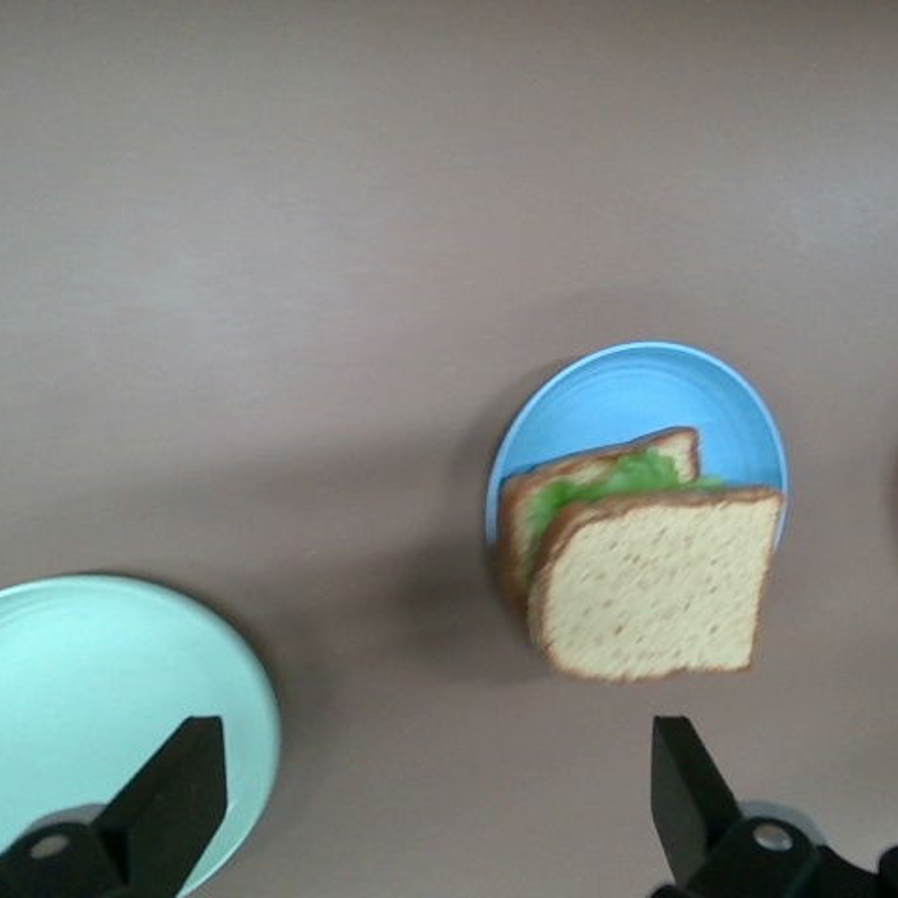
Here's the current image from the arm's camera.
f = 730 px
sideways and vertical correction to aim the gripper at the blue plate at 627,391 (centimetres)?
9.7 to the right, then 7.7 up
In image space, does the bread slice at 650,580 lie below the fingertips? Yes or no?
no
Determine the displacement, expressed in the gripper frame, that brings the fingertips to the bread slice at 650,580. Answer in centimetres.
9.9 to the right, then 2.5 down, then 22.9 forward
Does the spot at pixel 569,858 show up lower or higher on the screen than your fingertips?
lower
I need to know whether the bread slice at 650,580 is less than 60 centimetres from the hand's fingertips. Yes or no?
yes
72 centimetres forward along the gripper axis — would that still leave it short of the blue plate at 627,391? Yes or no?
no
